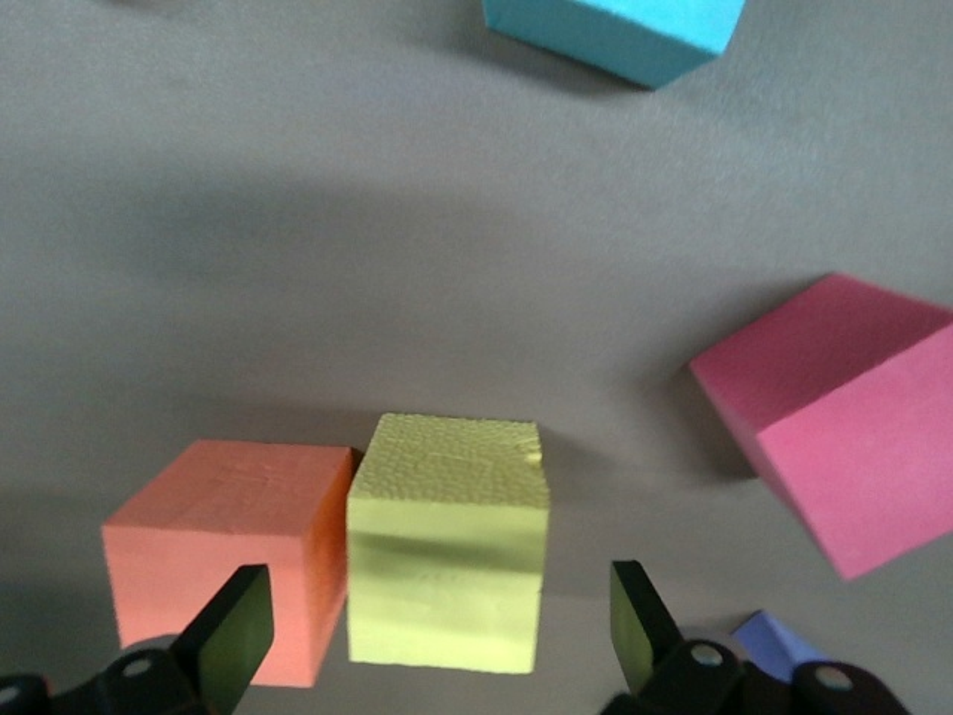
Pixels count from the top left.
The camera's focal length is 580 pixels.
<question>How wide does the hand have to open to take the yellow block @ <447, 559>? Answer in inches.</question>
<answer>Looks like 2.2 in.</answer>
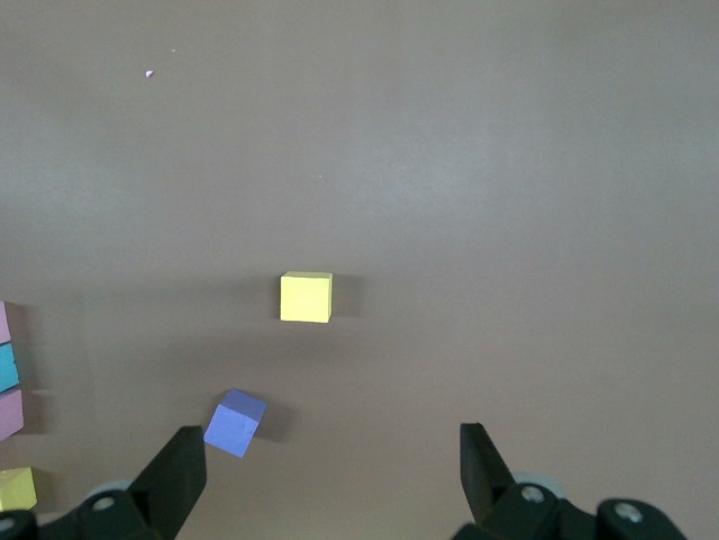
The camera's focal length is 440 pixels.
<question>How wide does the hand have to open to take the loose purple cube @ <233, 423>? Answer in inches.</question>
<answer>Looks like 2.4 in.</answer>
